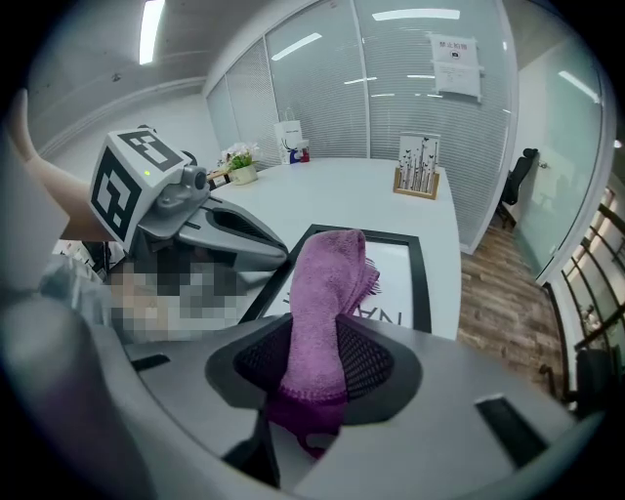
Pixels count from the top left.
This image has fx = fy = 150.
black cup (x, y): No black cup visible
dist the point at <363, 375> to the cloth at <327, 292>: 5cm
